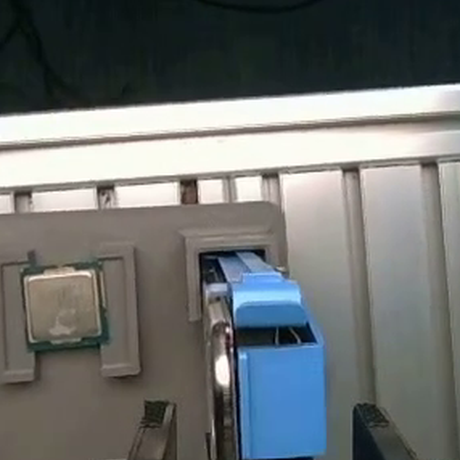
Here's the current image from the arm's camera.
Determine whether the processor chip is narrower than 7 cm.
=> Yes.
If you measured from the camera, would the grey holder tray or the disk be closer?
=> disk
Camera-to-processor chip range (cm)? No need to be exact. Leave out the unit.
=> 28
